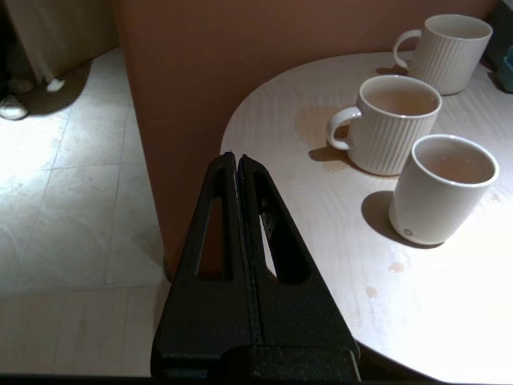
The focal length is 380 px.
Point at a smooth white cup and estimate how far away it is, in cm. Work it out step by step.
Pixel: (433, 204)
Edges: (399, 234), (470, 141)
Size in pixels = sqrt((470 - 399)^2 + (234 - 141)^2) = 117 px
Real size ≈ 11.8 cm
Distance from the camera = focal length * real size / size in pixels = 380 * 11.8 / 117 = 38.3 cm
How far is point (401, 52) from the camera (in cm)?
65.9
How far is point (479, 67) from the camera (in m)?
0.685
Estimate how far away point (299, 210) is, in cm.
47.2
